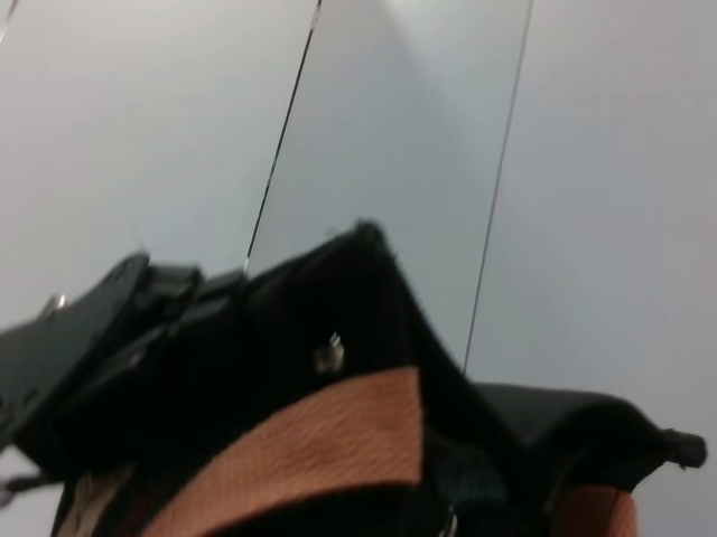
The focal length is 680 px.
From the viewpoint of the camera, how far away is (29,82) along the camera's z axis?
744 millimetres

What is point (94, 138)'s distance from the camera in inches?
31.11

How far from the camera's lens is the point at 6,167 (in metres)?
0.726

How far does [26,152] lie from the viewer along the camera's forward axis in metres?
0.741

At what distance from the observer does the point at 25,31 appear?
0.740 m

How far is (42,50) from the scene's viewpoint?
75.2 centimetres

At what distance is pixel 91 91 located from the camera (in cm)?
78.9

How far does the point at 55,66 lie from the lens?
0.763 meters
